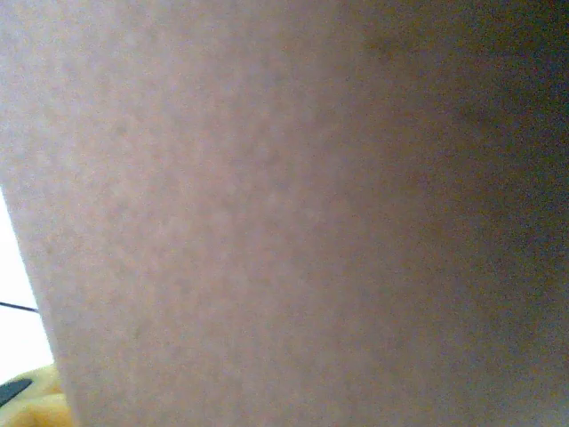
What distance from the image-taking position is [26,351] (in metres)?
0.28
